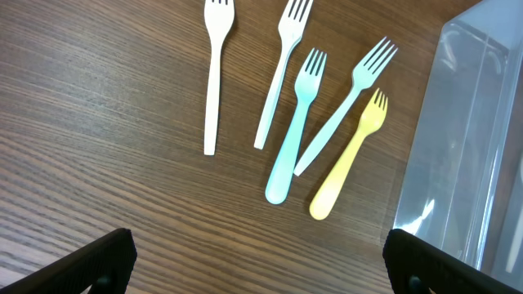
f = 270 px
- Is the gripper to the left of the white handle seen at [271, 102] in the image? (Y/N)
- Y
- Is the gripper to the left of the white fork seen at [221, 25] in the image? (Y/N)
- N
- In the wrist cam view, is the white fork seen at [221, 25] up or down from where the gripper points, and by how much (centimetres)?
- 6.6 cm up
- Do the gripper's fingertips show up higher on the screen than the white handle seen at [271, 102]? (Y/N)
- N
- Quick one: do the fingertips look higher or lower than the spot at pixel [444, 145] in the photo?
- lower
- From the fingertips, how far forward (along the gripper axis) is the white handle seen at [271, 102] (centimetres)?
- 18.4 cm
